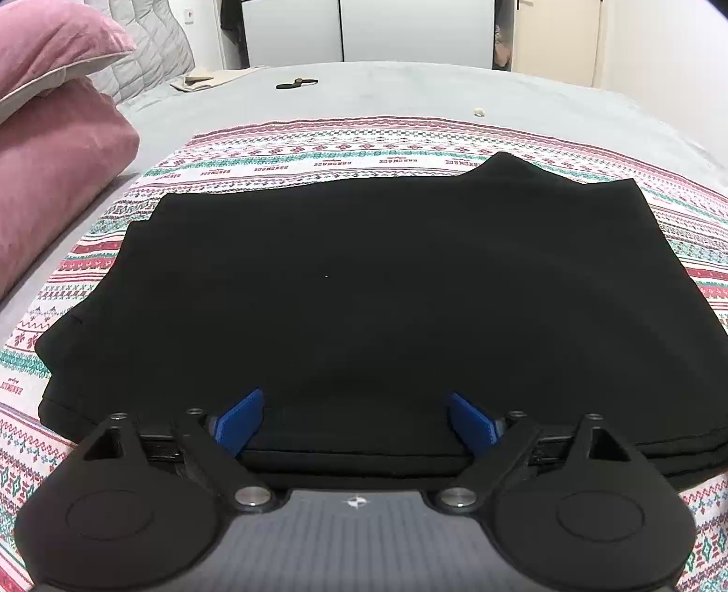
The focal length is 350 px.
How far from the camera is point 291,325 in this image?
0.569ft

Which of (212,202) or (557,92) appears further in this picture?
(557,92)

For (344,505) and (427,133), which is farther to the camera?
(427,133)

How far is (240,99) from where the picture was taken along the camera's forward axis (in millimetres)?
684

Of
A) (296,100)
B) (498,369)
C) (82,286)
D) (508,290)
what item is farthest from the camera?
(296,100)

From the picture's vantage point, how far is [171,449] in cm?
7.9

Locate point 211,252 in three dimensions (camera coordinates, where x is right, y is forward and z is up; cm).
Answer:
(-10.0, 21.1, 3.0)

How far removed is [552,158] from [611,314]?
0.973 feet

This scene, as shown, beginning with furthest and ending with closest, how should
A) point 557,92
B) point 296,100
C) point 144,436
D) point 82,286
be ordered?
1. point 557,92
2. point 296,100
3. point 82,286
4. point 144,436

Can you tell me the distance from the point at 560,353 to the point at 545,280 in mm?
52

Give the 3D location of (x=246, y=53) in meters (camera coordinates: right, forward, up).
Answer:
(-0.691, 1.633, 1.484)

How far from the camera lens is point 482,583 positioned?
3.6cm

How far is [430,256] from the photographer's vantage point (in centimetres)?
20.3

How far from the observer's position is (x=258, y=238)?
0.219m

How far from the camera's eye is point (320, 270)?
0.648 feet

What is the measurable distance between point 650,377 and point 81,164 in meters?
0.561

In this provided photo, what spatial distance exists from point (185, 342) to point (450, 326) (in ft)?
0.450

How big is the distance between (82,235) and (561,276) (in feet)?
1.539

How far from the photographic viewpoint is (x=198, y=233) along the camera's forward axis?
0.224 meters

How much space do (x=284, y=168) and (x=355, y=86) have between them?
467 mm

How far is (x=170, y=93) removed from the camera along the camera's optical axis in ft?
3.240

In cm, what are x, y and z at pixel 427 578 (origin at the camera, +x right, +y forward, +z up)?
(1.0, 3.8, -4.1)

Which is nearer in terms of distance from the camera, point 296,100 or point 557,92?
point 296,100
